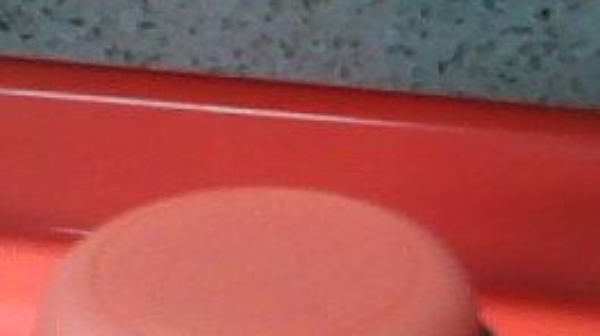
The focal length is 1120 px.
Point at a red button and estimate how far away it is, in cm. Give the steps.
Position in the image: (242, 325)
Opposite edges: (37, 331), (478, 331)
Span in pixels = 478 - 37 = 441 px
Actual span ≈ 3.5 cm
Depth = focal length · actual span / span in pixels = 1120 · 3.5 / 441 = 8.9 cm
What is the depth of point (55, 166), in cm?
21.3
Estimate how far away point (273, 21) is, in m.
0.170
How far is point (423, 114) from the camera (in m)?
0.187
